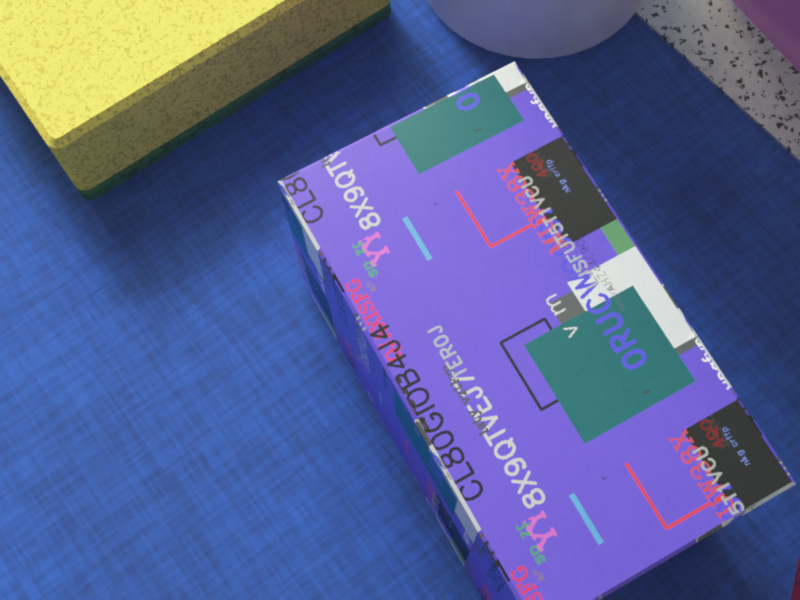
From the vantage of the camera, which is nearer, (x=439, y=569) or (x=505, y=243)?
(x=505, y=243)

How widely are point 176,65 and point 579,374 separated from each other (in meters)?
0.14

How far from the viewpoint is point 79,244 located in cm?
34.1

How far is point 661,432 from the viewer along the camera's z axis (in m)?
0.25

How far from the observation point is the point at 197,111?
33.9 centimetres

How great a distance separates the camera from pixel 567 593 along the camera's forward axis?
23.8 cm

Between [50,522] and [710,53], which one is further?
[710,53]

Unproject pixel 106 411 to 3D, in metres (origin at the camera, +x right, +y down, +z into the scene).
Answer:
(-0.082, 0.031, 0.325)

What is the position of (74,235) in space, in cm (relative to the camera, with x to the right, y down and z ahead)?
(-9.5, -1.9, 34.2)

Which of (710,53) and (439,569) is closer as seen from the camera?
(439,569)

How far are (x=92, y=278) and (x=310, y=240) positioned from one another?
10.0 cm

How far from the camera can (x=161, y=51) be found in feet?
1.04

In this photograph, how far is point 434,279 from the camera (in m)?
0.26

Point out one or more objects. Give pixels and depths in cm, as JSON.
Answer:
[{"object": "box", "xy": [523, 348], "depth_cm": 25.4}]

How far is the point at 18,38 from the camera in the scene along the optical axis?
1.050 feet

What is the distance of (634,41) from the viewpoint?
0.36m

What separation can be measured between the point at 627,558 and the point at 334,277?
0.286 ft
